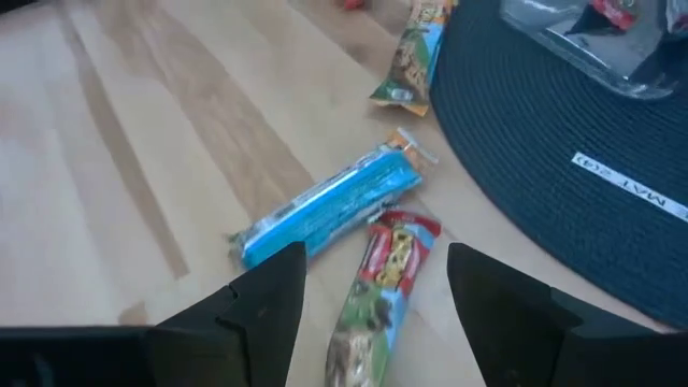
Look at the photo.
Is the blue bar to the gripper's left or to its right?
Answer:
left
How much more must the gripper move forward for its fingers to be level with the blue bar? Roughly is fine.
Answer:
3 in
